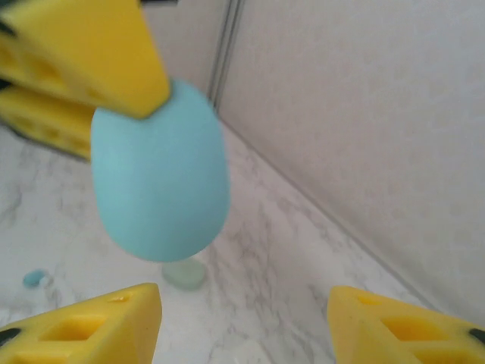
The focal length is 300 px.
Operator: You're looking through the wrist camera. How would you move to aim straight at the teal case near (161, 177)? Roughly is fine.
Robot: 2 cm left and 4 cm up
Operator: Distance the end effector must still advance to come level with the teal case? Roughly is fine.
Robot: 1 cm
